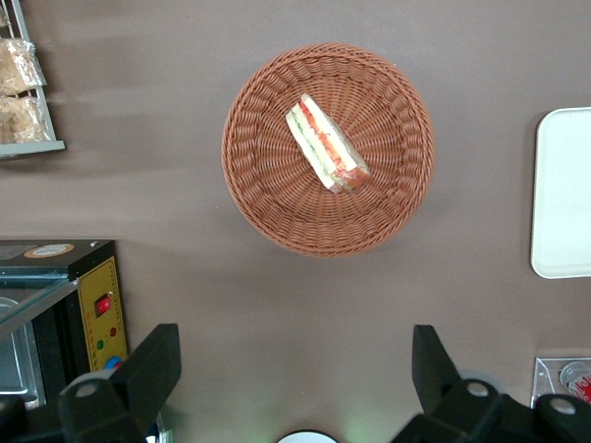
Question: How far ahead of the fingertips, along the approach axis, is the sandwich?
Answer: Around 13.6 inches to go.

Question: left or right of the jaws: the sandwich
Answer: For the sandwich, it's right.

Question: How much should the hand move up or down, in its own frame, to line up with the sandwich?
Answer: Target offset 2.6 inches up.

